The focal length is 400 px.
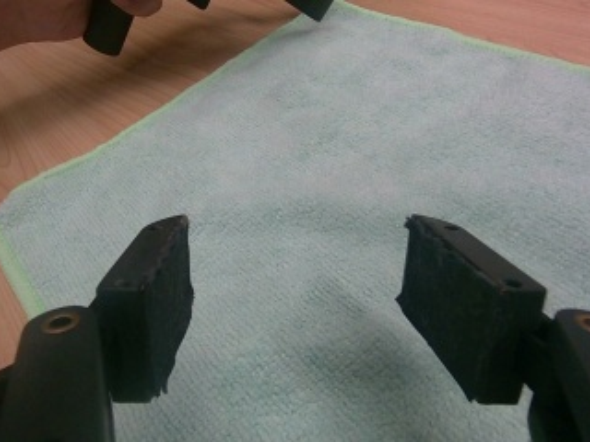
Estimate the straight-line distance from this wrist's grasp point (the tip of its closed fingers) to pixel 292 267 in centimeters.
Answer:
4.2

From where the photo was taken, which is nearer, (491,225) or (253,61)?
(491,225)

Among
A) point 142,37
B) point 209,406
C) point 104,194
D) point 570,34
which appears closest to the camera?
point 209,406

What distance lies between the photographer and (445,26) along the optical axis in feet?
0.790

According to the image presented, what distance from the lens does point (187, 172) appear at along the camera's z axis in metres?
0.196

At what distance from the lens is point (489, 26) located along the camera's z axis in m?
0.233

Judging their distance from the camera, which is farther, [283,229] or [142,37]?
[142,37]

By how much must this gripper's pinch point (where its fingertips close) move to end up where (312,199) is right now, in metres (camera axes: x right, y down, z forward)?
(0.007, -0.015, 0.060)

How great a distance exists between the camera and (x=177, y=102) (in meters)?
0.237

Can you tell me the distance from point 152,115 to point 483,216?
185 millimetres

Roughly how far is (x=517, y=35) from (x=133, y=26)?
0.276 meters

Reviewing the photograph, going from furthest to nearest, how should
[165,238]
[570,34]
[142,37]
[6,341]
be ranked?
[142,37] → [570,34] → [6,341] → [165,238]

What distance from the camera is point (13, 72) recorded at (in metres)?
0.305

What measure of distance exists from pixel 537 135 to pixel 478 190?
41mm

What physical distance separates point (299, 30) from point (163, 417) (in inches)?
9.50

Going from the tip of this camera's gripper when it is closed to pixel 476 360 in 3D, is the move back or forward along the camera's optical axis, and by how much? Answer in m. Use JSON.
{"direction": "back", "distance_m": 0.039}

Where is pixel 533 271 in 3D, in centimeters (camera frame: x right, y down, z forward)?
(7.9, 1.7, 13.9)

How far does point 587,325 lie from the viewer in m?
0.066

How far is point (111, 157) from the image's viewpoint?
0.702 ft

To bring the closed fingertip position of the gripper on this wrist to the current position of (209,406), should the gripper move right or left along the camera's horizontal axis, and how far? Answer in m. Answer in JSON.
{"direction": "left", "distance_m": 0.027}

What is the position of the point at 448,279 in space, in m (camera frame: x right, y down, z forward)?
(0.031, 0.012, 0.084)

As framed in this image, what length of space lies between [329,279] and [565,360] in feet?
0.299

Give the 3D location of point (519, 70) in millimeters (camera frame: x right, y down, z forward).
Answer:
(109, -74, 205)

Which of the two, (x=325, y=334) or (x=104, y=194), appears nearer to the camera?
(x=325, y=334)

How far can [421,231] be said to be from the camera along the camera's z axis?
0.311ft

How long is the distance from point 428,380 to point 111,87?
0.256 m

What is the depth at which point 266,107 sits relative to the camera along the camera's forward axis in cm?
21.9
